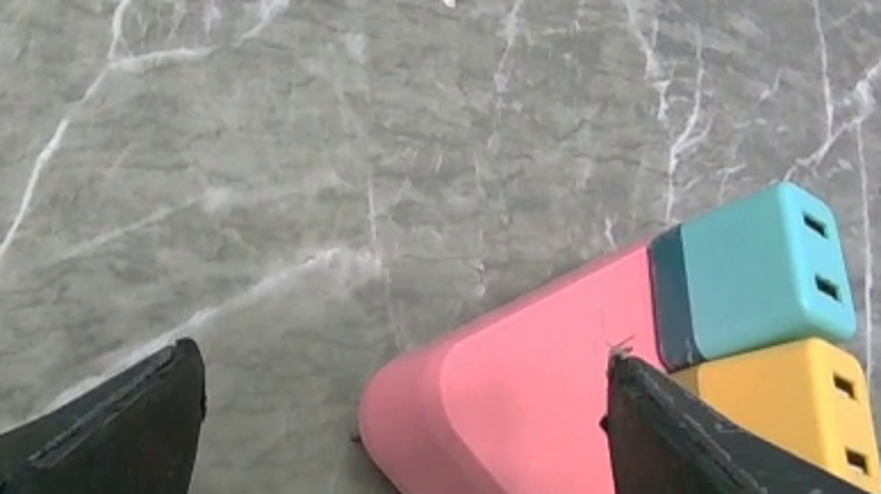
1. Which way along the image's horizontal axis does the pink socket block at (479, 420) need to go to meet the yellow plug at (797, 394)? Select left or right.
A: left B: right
B
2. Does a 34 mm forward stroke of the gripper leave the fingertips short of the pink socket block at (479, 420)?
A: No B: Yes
A
